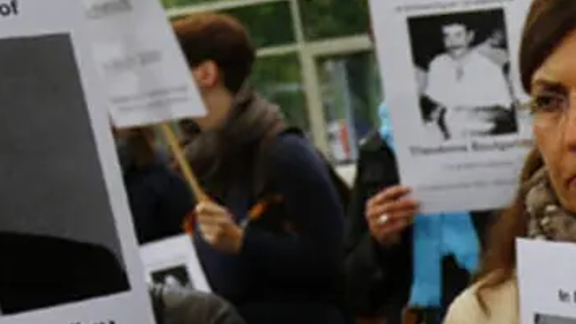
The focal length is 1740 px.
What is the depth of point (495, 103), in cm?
317.5
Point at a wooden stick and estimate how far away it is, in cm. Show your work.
Position in the image: (183, 163)
Edge pixels: (163, 124), (202, 201)
Span in the image = √((202 - 163)² + (201 - 124)²) = 86 px
Actual span ≈ 17.5 cm
Distance = focal length · actual span / span in the image = 1740 · 17.5 / 86 = 354.1 cm
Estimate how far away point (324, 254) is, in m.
3.817
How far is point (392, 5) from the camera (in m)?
3.166
